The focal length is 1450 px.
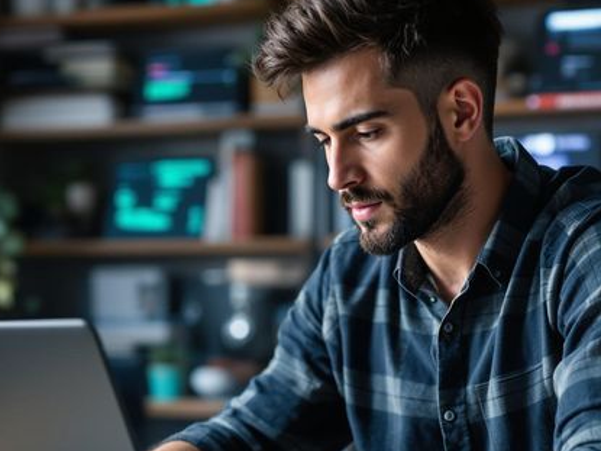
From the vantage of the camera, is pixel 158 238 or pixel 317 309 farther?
pixel 158 238

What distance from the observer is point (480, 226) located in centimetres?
183

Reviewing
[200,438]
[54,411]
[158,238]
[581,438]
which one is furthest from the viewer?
[158,238]

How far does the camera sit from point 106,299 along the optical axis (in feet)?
13.4

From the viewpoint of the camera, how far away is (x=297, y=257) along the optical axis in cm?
392

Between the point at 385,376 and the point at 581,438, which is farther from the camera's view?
the point at 385,376

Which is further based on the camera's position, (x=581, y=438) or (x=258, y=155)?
(x=258, y=155)

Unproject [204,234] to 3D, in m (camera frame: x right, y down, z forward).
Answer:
(-0.26, 0.02, 3.94)

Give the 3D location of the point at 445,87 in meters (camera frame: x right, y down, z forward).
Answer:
(0.18, -0.17, 1.83)

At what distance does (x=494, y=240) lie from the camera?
68.1 inches

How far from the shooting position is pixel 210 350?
4.05 metres

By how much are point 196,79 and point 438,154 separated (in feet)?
7.19

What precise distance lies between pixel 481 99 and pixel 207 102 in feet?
6.92

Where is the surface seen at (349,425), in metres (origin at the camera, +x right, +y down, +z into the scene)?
(0.06, 0.26, 1.89)

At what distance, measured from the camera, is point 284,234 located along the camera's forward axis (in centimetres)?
399

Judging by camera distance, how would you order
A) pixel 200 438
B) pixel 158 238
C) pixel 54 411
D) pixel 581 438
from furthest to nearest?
pixel 158 238
pixel 200 438
pixel 581 438
pixel 54 411

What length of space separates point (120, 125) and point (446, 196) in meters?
2.26

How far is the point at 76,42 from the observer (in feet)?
13.7

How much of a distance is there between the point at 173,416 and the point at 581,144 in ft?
4.25

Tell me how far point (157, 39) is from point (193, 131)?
0.35 m

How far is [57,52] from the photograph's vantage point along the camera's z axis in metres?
4.03

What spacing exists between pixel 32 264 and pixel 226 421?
8.53 ft

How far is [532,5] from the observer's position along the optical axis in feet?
12.8
